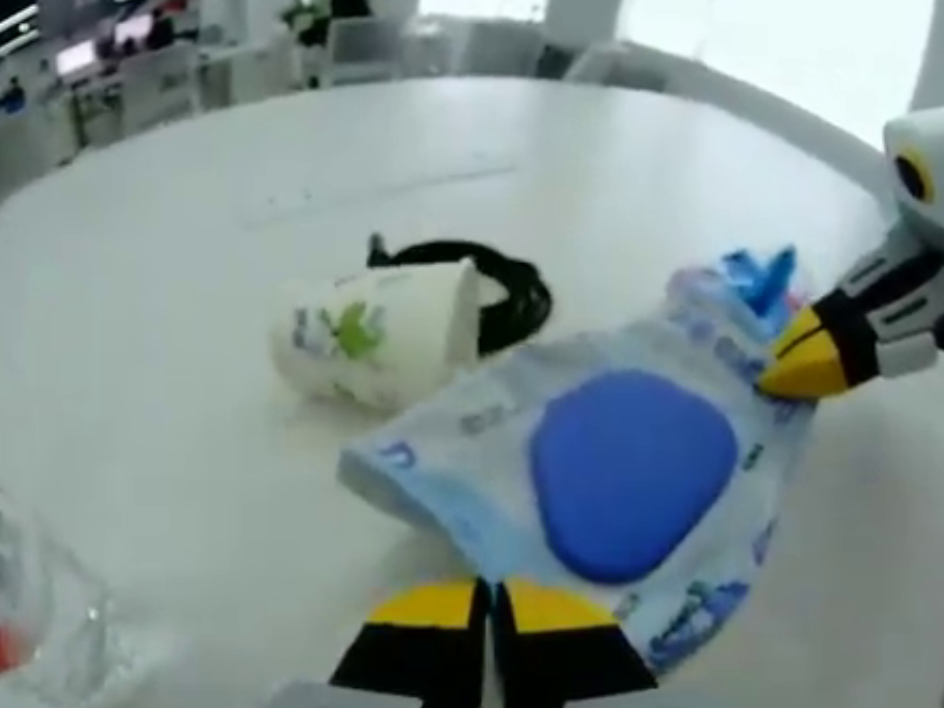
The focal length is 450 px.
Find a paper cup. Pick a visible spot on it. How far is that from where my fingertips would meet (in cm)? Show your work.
Where the fingertips would meet: at (478, 562), depth ~ 12.4 cm
Paper cup: at (380, 340), depth ~ 16.5 cm
Forward = object depth - fingertip depth = 16.5 - 12.4 = 4.1 cm
Right of the fingertips ~ -3.7 cm
Down from the fingertips ~ -6.8 cm
Total distance = sqrt(forward**2 + right**2 + down**2) = sqrt(4.1**2 + (-3.7)**2 + (-6.8)**2) = 8.8 cm
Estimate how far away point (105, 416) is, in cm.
17.8
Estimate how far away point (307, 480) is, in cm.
17.6
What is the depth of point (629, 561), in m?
0.132
